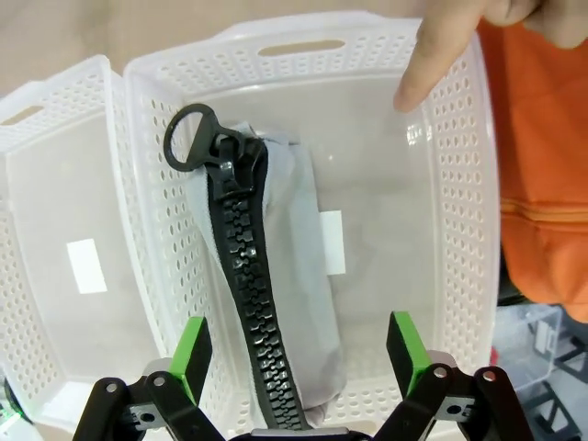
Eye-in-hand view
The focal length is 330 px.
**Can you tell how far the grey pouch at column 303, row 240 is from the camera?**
Roughly 0.252 m

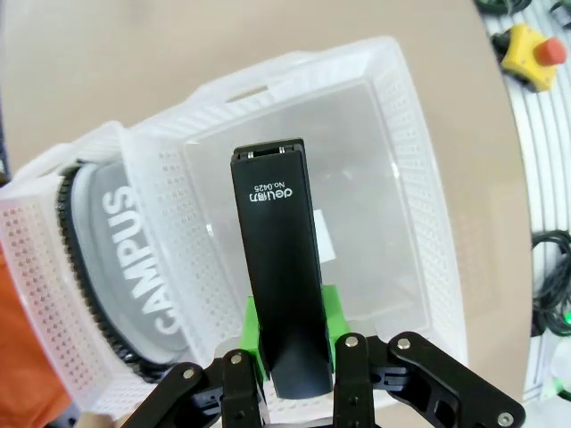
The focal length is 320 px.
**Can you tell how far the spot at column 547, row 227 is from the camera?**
Roughly 0.402 m

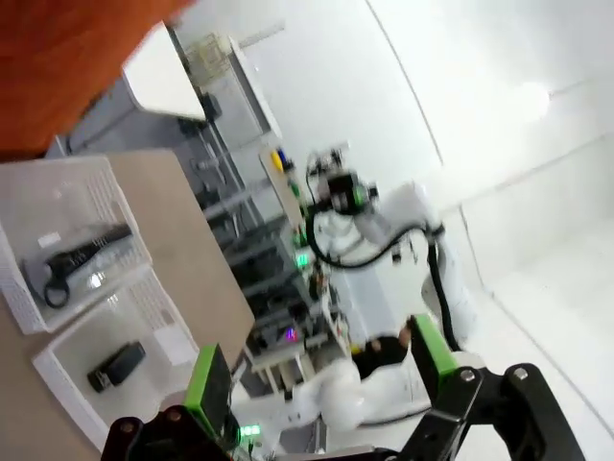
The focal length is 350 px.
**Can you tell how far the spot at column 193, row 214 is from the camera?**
Roughly 0.985 m

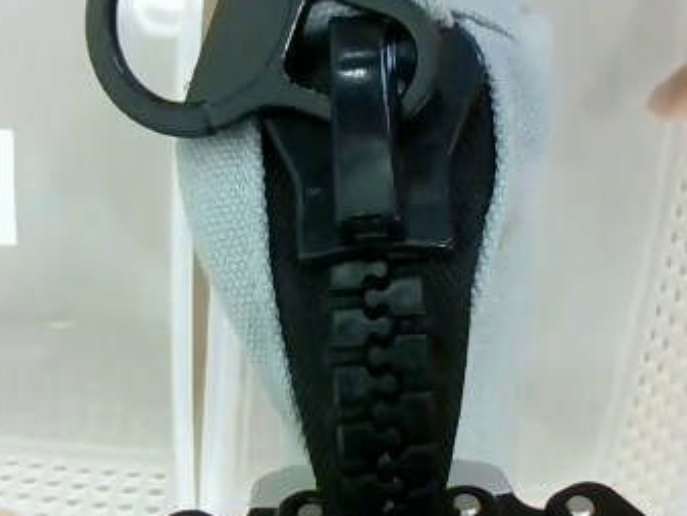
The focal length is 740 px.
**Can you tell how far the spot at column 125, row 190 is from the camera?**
Roughly 0.301 m

